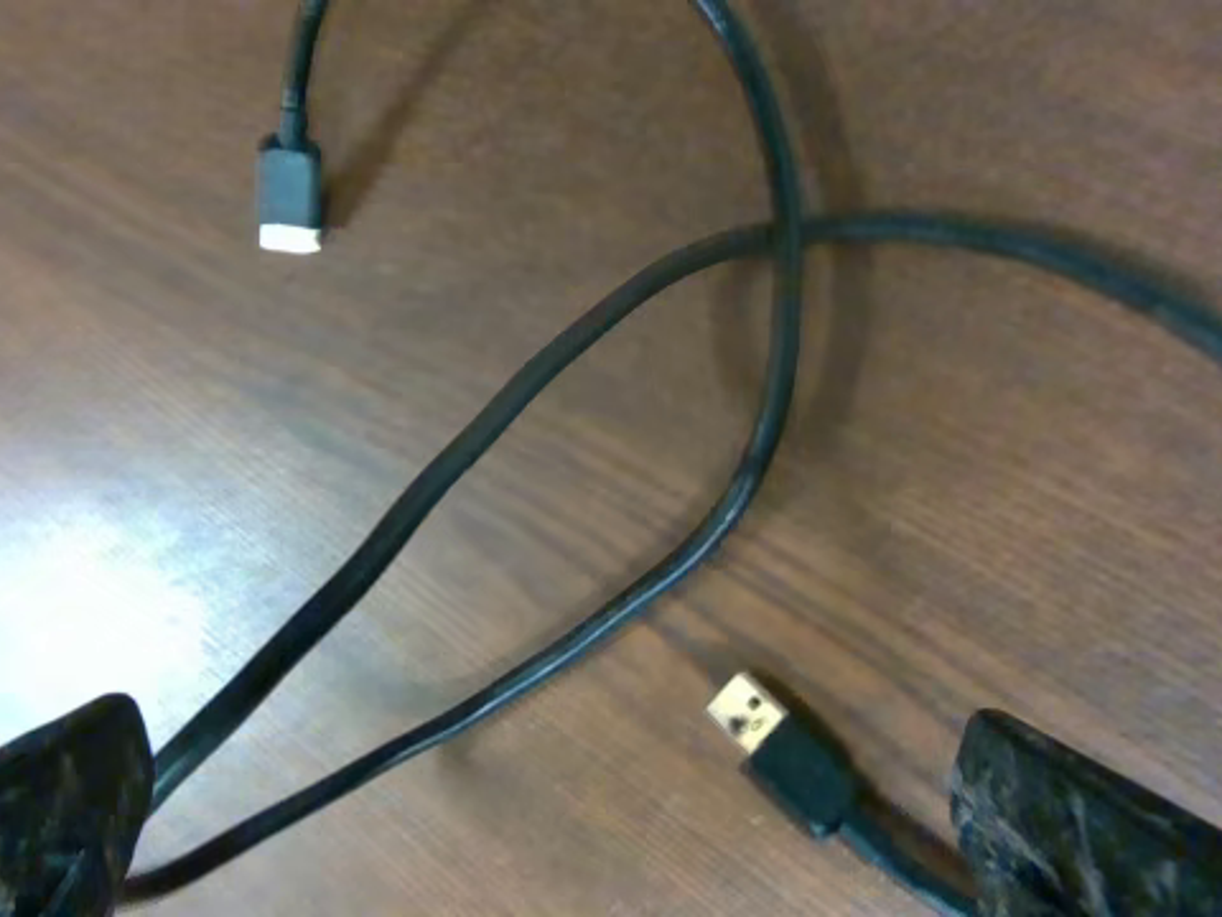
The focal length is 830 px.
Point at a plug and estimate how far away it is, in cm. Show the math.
Location: (291, 161)
Edge pixels: (290, 143), (290, 253)
Apparent size = 253 - 143 = 110 px
True size ≈ 2.7 cm
Distance from the camera = focal length × true size / apparent size = 830 × 2.7 / 110 = 20.4 cm
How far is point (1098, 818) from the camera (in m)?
0.071
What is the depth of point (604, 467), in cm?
18.4
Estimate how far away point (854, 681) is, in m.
0.163
